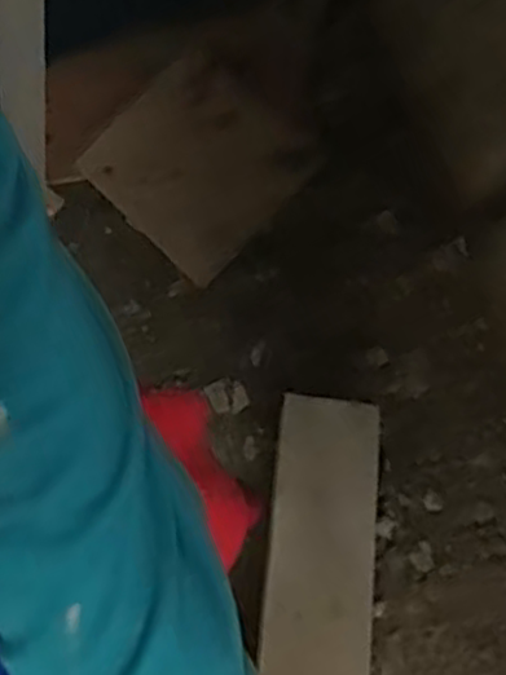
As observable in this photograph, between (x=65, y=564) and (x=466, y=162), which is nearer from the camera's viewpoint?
(x=65, y=564)

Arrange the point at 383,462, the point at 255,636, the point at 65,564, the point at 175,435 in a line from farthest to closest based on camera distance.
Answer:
the point at 383,462, the point at 255,636, the point at 175,435, the point at 65,564

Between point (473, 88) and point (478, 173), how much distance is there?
0.069 meters

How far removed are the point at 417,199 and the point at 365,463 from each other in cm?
23.0

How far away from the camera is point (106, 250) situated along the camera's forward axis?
2.522ft

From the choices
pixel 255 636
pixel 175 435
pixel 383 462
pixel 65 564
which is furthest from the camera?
pixel 383 462

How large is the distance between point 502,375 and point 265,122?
30.1 cm

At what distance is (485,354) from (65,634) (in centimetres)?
51.8

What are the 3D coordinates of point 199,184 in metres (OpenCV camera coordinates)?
(-0.049, -0.142, 0.767)

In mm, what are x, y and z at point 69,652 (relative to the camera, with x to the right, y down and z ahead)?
(-56, 93, 278)

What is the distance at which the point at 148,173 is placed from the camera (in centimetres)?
76.7

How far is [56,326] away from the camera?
293mm

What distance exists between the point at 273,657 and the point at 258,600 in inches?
1.46

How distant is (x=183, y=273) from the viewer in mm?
761

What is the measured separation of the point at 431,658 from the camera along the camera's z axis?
691mm

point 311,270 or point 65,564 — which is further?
point 311,270

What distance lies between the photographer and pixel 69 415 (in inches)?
11.38

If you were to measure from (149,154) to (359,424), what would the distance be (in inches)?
11.91

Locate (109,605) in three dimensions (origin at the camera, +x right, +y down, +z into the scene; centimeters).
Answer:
(-4.5, 8.1, 28.3)

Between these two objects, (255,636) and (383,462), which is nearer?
(255,636)

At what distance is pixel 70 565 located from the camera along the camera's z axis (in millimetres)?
277

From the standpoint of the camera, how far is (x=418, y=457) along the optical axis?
724 mm

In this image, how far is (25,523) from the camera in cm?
27.6
